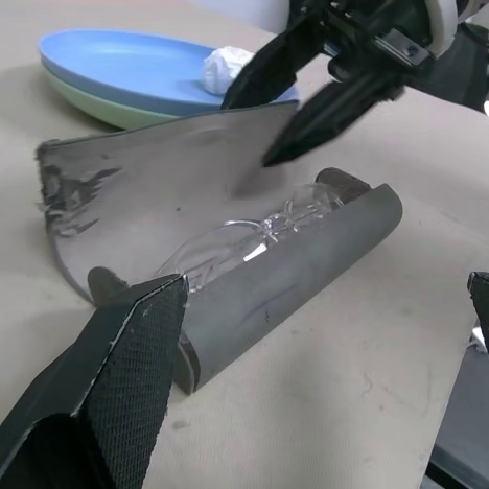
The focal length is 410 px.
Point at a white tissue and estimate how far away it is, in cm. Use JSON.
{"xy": [225, 63], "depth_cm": 28.4}
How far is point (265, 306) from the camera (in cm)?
15.9
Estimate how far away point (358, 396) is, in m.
0.150
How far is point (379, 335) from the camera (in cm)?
18.0
